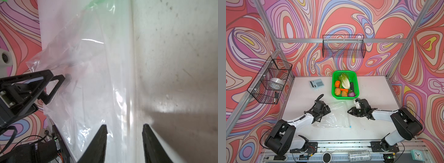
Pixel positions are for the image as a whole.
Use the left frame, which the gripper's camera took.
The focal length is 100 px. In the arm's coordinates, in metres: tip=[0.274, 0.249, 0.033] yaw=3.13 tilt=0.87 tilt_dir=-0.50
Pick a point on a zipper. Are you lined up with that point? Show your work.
Zipper: pixel (131, 59)
Spot straight below the gripper: (138, 119)
Offset right in the image ~ -0.008 m
Offset up in the image ~ 0.060 m
Image right, in the arm's axes = (cos(yaw), sin(yaw)) = (cos(3.13), sin(3.13)) = (-1.000, 0.012)
Image up, in the arm's axes = (-sin(yaw), cos(yaw)) = (-0.012, -1.000)
Move = offset right * image right + offset up * image up = -0.008 * (-1.000, 0.012) + 0.060 * (-0.012, -1.000) = (0.007, -0.060) m
Target = tip + move = (0.274, 0.249) + (0.007, -0.060) = (0.281, 0.189) m
Distance to move = sqrt(0.007**2 + (-0.060)**2) = 0.060 m
Lined up (within 0.02 m)? 0.060 >= 0.02, so no
